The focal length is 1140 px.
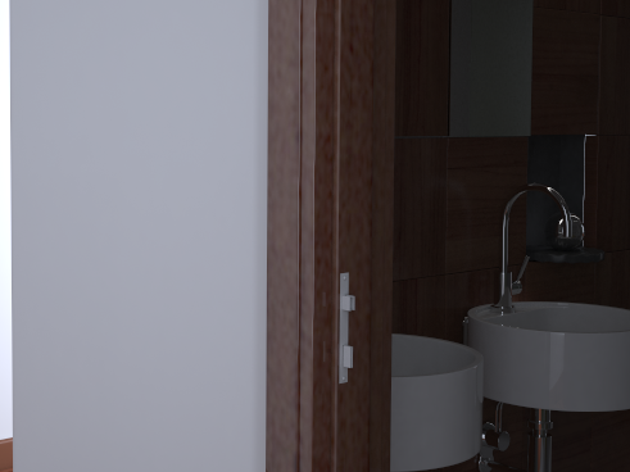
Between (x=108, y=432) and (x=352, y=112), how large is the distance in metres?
0.73

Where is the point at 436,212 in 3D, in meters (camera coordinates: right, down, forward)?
(0.28, -0.06, 2.63)

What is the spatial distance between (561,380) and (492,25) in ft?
2.79

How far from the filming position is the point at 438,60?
259 cm

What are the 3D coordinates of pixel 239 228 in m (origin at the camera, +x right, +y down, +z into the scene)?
(-0.10, -0.01, 1.55)

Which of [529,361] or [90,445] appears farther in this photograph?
[529,361]

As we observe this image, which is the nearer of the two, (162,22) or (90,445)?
(162,22)

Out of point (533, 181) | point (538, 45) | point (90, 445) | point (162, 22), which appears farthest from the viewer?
point (533, 181)

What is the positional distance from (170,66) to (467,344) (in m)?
1.26

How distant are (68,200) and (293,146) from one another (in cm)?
60

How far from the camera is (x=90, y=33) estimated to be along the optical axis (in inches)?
70.0

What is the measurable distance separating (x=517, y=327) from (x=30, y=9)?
1234 mm

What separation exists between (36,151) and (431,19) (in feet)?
3.41

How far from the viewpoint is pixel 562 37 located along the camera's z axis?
9.63 feet

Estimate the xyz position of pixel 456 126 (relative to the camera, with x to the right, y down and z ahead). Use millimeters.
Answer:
(324, -254, 2646)

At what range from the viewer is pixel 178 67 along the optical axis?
1.62 m

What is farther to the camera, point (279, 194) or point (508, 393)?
point (508, 393)

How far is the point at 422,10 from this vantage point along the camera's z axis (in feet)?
8.33

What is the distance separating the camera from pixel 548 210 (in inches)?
124

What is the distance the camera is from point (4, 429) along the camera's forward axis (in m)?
4.21

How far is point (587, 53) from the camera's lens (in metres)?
3.02

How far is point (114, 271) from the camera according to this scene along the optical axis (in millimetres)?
1770

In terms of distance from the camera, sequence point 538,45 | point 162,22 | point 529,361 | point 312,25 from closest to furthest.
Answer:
point 312,25 < point 162,22 < point 529,361 < point 538,45
